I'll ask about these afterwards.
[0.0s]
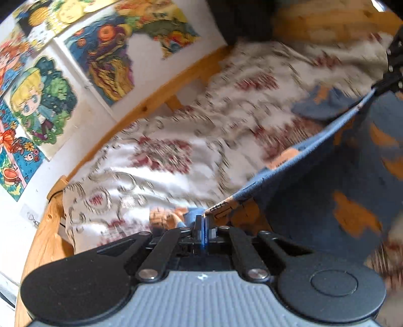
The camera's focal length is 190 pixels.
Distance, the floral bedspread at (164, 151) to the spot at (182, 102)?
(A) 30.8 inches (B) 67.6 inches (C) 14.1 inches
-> C
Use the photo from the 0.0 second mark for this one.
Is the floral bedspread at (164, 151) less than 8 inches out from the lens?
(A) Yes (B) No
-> B
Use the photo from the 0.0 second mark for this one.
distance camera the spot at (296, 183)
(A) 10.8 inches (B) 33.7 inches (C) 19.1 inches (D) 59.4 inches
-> A
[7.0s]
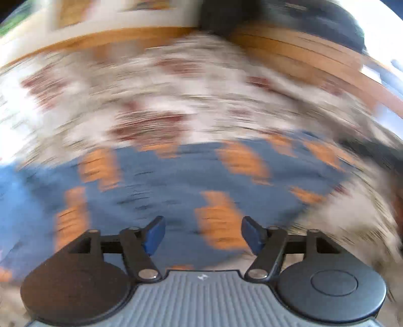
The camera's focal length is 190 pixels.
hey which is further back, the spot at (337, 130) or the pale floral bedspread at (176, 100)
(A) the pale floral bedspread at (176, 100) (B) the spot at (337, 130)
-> A
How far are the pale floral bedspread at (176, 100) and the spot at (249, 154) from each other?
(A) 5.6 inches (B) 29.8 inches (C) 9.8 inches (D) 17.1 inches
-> C
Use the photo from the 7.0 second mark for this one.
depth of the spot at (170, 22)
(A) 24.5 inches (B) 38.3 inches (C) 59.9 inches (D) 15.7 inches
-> A
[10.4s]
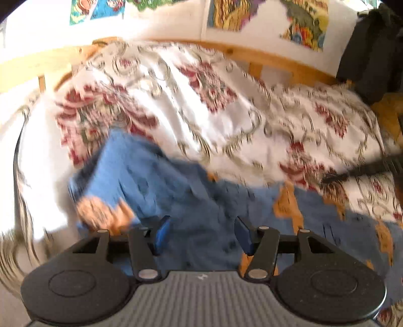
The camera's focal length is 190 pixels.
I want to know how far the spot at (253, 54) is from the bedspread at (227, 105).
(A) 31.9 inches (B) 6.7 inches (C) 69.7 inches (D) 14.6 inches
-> D
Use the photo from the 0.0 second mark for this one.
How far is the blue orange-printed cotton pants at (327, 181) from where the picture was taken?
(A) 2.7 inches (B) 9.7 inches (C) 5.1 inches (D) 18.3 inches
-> B
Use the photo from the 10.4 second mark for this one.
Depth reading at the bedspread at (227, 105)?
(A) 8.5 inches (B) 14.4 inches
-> B
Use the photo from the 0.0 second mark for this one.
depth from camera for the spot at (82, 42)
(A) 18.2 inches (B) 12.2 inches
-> A
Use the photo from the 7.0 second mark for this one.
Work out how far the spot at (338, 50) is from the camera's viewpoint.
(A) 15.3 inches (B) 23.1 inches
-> A
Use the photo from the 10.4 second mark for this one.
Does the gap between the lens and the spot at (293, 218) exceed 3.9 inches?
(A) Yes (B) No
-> A
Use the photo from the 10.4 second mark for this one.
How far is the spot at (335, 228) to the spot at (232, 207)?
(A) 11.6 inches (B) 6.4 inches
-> B
